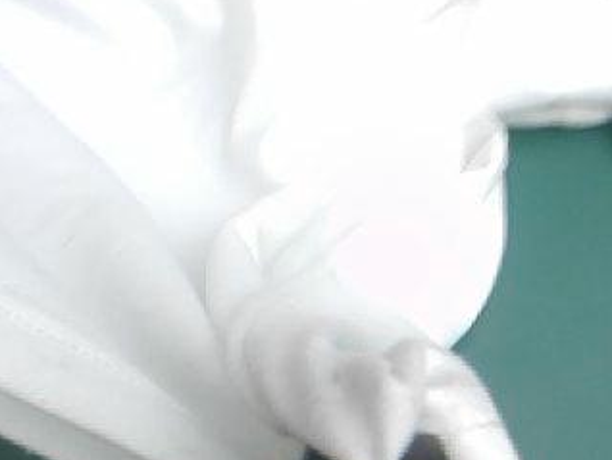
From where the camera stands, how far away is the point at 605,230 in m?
0.378

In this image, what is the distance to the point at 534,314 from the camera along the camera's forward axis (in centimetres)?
36.2

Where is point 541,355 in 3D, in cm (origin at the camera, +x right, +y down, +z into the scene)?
(8.9, 4.7, 35.5)

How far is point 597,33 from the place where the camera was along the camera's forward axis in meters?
0.397

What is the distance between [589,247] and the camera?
0.374 meters

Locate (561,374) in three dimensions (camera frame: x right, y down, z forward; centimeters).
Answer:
(9.6, 5.4, 35.2)

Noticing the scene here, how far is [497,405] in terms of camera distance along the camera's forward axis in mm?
346

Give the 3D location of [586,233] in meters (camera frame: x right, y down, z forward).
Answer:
(0.113, 0.002, 0.377)

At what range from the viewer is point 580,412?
346mm

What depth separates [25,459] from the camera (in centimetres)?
33.6

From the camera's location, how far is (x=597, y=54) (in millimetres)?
394

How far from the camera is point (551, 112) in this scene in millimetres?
394

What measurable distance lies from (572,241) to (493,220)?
3.3 cm
